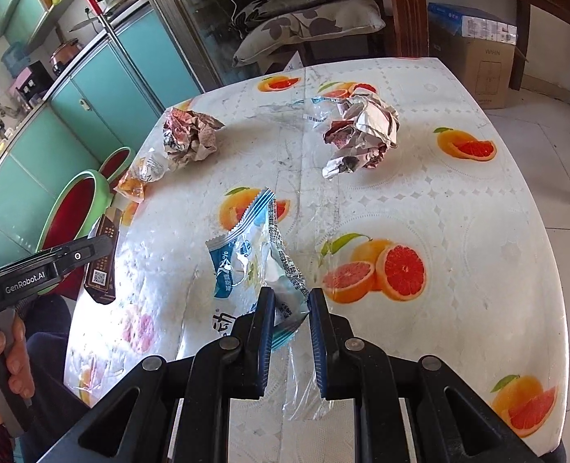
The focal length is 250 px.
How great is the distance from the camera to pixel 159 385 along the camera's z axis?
5.5 centimetres

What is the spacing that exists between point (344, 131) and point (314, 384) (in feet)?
0.64

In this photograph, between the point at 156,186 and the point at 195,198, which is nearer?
the point at 195,198

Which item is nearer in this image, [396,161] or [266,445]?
[266,445]

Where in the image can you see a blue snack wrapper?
(255, 252)

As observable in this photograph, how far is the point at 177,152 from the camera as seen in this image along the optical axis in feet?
0.92

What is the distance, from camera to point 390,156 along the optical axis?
22.1cm

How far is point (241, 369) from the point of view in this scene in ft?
0.22

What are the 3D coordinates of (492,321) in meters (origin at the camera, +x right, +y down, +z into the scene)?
(0.146, 0.064, 0.125)

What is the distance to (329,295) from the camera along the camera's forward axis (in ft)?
0.57

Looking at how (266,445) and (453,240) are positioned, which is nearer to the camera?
(266,445)

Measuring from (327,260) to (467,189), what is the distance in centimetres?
14.2

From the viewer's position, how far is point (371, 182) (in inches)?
8.39

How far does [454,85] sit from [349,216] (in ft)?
0.90

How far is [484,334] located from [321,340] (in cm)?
13.8

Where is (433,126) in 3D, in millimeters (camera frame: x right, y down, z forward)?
(164, -116, 227)

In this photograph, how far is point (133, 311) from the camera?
0.22m

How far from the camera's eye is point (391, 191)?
7.97 inches
